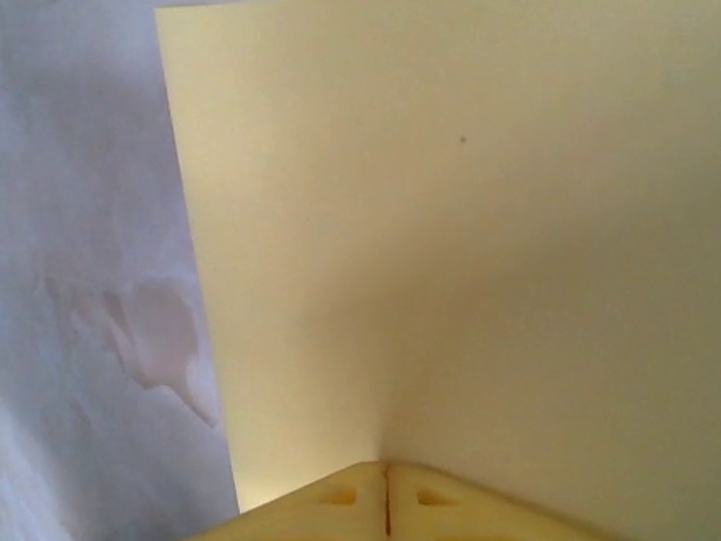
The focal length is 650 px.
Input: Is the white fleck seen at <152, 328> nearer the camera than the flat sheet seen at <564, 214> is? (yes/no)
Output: No.
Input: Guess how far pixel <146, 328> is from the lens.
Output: About 142 mm.
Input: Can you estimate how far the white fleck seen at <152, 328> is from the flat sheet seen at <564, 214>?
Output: About 100 mm.
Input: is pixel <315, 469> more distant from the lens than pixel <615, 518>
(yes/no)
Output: Yes.
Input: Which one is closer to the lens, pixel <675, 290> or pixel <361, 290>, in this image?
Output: Pixel <675, 290>.
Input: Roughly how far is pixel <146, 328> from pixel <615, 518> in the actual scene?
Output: About 104 mm.
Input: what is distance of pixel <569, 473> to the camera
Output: About 74 mm.
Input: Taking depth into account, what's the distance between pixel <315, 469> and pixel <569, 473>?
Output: About 46 mm.
